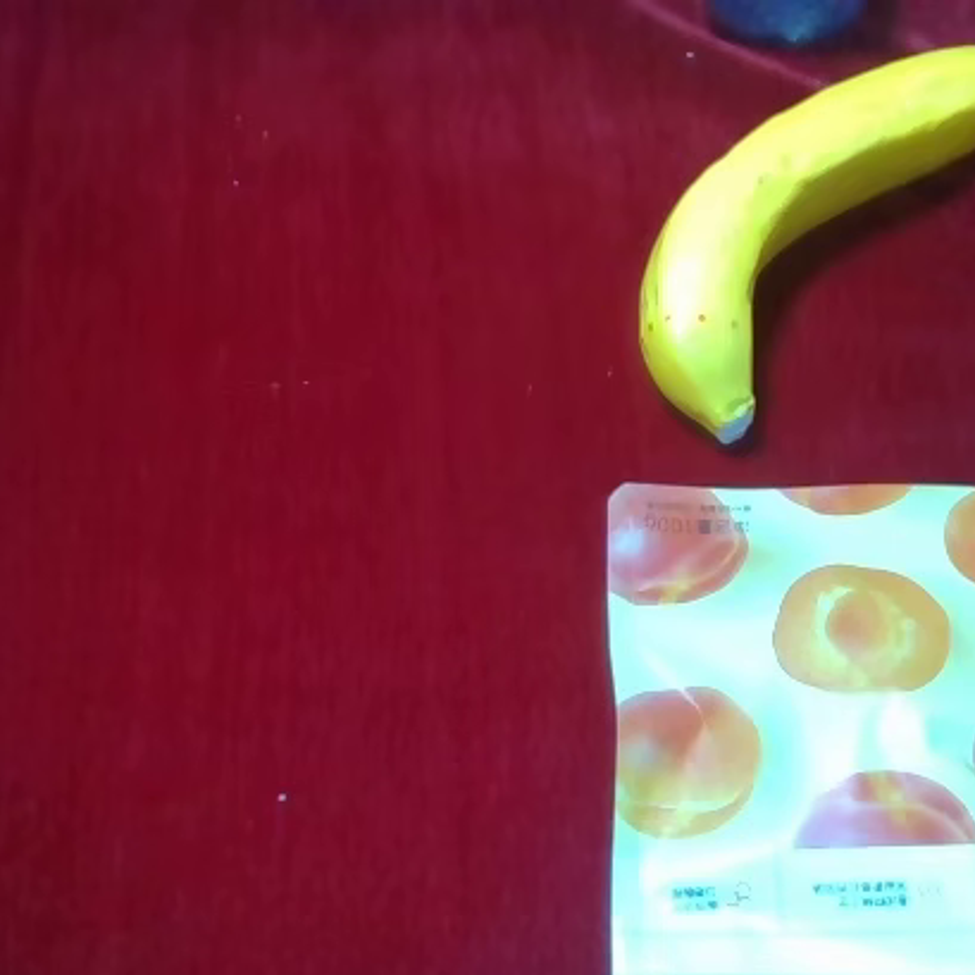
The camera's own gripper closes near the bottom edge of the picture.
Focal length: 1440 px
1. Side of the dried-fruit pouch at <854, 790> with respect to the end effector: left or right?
Right, judging by the image.
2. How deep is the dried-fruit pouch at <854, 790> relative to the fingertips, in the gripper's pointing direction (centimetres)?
21.0 centimetres ahead.
